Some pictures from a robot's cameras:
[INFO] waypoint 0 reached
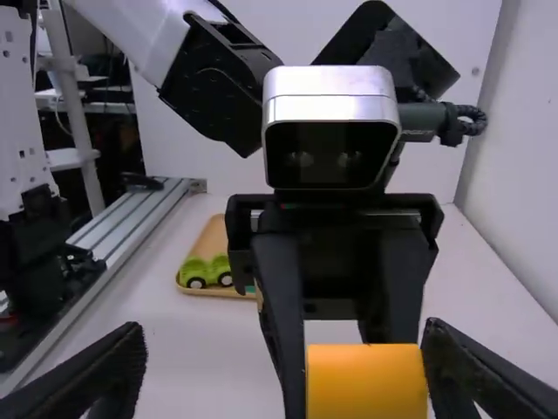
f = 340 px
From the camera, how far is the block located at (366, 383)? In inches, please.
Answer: 3.3 inches.
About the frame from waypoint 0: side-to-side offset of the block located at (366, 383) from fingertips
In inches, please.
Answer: 0.8 inches to the right.
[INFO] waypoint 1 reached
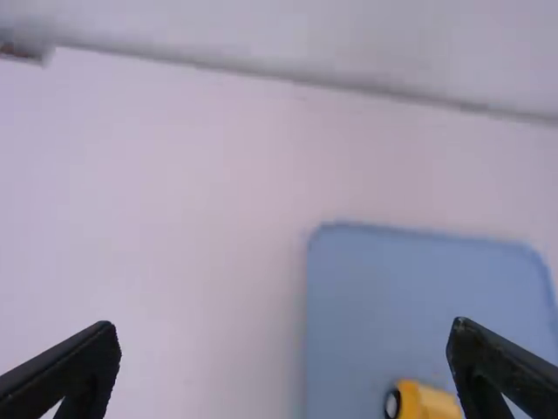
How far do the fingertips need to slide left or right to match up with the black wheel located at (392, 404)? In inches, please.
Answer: 4.0 inches to the right.
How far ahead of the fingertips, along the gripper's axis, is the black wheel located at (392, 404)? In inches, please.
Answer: 5.1 inches.
